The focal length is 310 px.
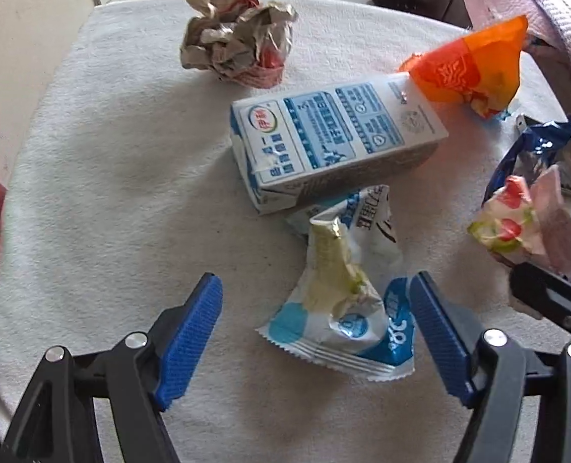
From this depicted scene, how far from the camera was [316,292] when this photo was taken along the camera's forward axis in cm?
13.9

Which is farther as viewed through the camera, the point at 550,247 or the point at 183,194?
the point at 183,194

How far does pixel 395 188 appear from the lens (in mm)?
182

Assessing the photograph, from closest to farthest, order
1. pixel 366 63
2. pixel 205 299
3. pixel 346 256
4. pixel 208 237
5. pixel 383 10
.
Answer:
pixel 205 299 < pixel 346 256 < pixel 208 237 < pixel 366 63 < pixel 383 10

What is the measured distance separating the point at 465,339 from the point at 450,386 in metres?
0.014

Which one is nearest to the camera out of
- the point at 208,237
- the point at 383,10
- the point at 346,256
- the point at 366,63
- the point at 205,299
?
the point at 205,299

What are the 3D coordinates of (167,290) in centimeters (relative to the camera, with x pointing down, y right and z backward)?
(3.1, -6.1, -15.1)

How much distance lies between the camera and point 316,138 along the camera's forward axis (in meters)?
0.141

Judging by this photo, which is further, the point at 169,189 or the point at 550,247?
the point at 169,189

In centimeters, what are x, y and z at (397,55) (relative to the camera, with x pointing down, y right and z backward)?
(-15.2, 9.5, -22.4)

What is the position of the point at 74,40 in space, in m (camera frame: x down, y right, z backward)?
(-0.166, -0.204, -0.196)

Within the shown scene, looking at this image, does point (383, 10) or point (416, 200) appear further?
point (383, 10)

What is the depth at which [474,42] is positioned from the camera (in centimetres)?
12.8

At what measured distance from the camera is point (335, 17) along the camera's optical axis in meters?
0.232

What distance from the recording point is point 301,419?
13.7 cm

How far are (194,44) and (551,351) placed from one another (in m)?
0.331

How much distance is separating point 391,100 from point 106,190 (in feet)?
0.566

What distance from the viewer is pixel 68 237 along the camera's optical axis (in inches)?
5.94

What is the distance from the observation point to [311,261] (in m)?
0.148

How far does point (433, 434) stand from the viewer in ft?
0.449

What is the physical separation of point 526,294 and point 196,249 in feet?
0.537

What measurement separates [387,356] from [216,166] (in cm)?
13.4

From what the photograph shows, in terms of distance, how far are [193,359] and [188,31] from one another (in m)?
0.178
